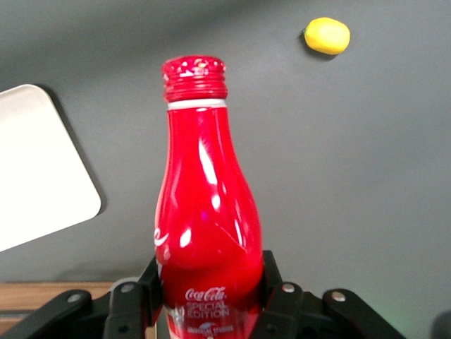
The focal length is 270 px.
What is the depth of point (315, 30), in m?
0.456
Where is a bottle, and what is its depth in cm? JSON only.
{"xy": [207, 236], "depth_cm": 10.5}
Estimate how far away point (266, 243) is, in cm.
58.1
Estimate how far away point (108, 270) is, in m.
0.567
